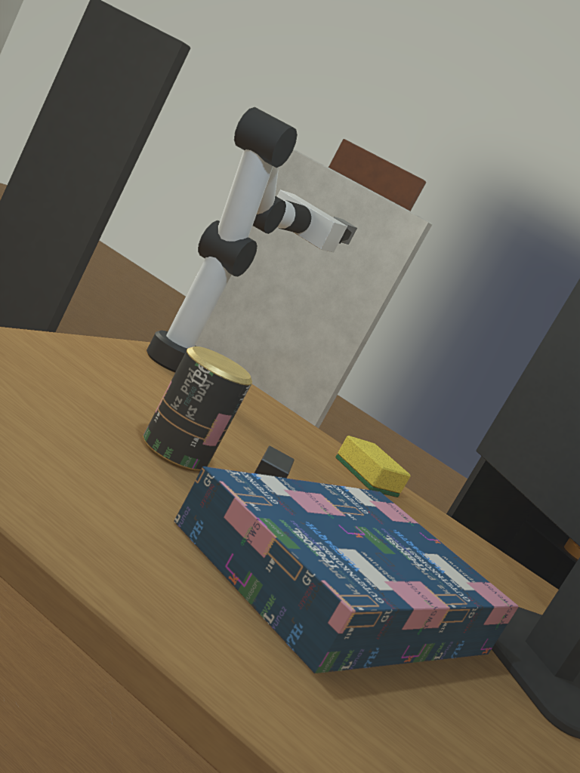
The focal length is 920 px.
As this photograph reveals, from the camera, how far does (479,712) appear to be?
2.477ft

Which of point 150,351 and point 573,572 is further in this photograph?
point 150,351

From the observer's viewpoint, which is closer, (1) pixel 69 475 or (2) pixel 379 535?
(1) pixel 69 475

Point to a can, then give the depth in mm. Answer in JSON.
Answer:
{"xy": [197, 408], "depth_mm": 904}

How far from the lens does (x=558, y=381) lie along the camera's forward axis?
1.071 metres

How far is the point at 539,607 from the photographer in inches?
43.15

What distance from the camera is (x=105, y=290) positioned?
17.453ft

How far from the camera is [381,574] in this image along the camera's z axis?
0.761 m

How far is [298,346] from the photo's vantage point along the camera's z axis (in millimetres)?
3156

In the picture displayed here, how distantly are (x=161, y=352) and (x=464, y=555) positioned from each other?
47.6 centimetres

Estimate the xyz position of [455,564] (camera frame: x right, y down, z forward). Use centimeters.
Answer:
(16.0, 17.2, 88.7)

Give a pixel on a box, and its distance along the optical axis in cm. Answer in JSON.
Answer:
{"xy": [341, 571], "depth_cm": 72.3}

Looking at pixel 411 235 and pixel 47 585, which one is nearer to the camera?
pixel 47 585

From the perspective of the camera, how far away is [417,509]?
1222 millimetres

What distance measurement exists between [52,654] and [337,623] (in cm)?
143.2

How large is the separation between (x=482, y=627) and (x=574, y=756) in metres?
0.129

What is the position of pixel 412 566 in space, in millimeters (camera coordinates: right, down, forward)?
(110, 161, 818)

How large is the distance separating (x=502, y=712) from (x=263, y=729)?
0.935 ft

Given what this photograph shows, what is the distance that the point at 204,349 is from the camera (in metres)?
0.946
